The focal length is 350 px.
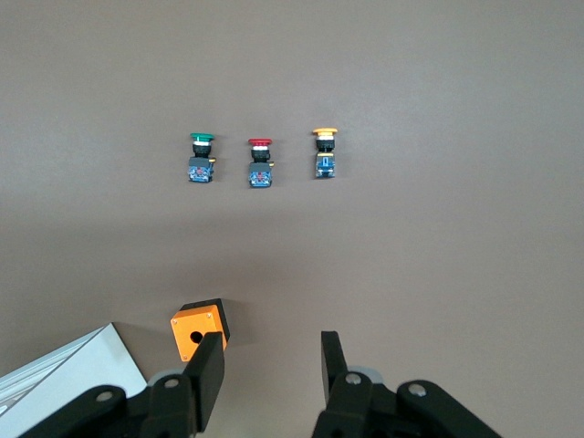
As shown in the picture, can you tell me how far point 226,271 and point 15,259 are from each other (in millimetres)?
386

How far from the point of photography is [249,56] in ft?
1.859

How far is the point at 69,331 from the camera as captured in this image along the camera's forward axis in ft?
2.149

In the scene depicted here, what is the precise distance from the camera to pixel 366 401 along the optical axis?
0.348 ft

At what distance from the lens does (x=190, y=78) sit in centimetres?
57.5

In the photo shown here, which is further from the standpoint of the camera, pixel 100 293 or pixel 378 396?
pixel 100 293

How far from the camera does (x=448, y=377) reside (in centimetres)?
64.8

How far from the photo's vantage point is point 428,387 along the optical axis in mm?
106

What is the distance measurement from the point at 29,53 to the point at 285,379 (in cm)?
71.2

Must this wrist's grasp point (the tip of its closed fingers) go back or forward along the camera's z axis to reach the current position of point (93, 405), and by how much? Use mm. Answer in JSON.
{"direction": "back", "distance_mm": 61}

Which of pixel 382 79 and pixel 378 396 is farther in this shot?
pixel 382 79

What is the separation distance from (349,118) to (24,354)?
2.430 feet

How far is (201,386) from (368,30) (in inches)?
22.87

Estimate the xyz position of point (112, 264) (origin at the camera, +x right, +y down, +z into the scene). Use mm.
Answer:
(-326, 79, 631)

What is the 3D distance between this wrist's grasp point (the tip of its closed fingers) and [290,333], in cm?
50.1

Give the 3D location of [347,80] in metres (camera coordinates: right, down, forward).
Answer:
(0.086, -0.226, 0.569)

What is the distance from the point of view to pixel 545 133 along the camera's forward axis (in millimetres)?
572

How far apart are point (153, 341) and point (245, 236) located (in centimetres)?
26.8

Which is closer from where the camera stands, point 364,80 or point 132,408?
point 132,408

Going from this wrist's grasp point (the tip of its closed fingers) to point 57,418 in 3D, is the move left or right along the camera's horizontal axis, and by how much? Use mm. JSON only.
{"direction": "left", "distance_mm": 54}

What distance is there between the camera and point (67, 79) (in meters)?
0.580

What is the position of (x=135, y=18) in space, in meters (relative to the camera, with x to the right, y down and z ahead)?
(-0.255, -0.324, 0.561)

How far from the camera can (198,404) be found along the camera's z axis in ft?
0.405

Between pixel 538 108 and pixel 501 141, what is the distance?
77 mm

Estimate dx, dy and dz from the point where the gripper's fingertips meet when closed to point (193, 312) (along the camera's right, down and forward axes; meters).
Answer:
(-0.157, 0.094, 0.425)
